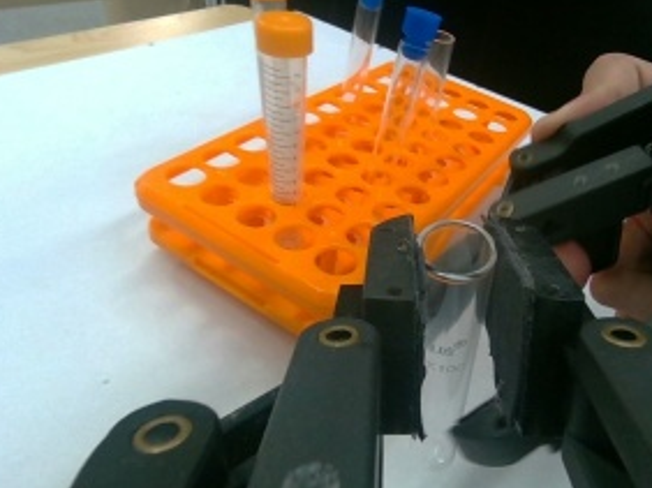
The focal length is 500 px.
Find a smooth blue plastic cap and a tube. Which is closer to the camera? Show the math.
Smooth blue plastic cap: pixel (421, 21), depth ≈ 22.2 cm
Tube: pixel (283, 26), depth ≈ 18.3 cm
Compare the depths: 18.3 < 22.2
Closer to the camera: tube
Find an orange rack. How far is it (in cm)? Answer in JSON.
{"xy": [278, 253], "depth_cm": 21.1}
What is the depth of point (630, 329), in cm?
7.4
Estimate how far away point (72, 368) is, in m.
0.209
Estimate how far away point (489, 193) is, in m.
0.328
